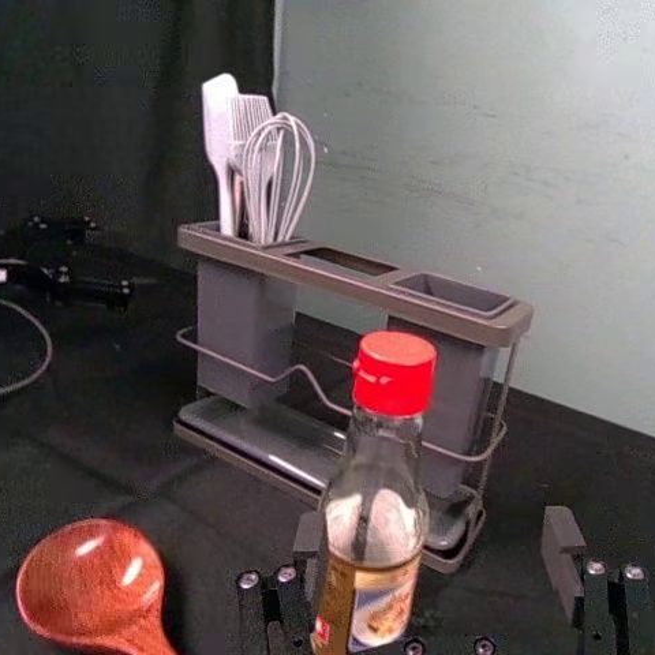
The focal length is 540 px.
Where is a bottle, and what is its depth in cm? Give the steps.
Pixel: (377, 527)
Opposite edges: (325, 490), (426, 498)
Span in pixels = √((426 - 325)² + (498 - 490)²) = 101 px
Actual span ≈ 4.1 cm
Depth = focal length × actual span / span in pixels = 540 × 4.1 / 101 = 21.9 cm
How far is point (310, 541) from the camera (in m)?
0.14
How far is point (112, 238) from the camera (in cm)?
90.2
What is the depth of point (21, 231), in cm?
41.3
